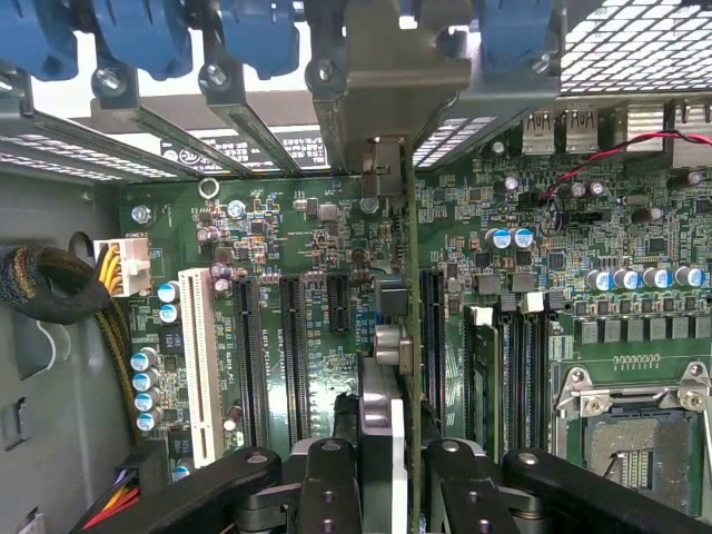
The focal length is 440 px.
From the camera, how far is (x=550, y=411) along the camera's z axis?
8.01 inches

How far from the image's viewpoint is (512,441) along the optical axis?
0.664 ft

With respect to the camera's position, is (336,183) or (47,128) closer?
(47,128)

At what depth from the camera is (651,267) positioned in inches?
7.78

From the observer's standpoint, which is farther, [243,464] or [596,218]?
[596,218]

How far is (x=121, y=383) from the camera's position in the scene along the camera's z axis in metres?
0.196

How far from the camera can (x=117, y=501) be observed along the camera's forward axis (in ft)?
0.563

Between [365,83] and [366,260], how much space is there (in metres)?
0.117

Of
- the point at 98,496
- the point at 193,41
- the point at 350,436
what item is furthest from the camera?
the point at 98,496

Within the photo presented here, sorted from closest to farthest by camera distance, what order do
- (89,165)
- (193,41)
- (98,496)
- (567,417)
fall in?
(193,41) → (89,165) → (98,496) → (567,417)

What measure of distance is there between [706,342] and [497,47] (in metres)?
0.202

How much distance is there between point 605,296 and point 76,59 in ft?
0.690

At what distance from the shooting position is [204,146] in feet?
0.411

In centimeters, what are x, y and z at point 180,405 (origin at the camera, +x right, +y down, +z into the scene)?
(-8.0, 6.1, 19.9)

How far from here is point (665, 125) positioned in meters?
0.166

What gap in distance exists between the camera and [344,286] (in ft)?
0.632

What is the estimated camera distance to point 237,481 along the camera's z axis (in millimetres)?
90

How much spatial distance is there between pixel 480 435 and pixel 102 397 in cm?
16.4

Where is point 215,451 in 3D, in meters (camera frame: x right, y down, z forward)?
(-0.061, 0.078, 0.191)

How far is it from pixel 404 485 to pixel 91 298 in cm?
12.0

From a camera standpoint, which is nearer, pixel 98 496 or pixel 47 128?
pixel 47 128

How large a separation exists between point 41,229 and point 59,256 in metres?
0.012

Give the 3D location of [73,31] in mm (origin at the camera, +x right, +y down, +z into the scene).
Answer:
(-50, -42, 77)
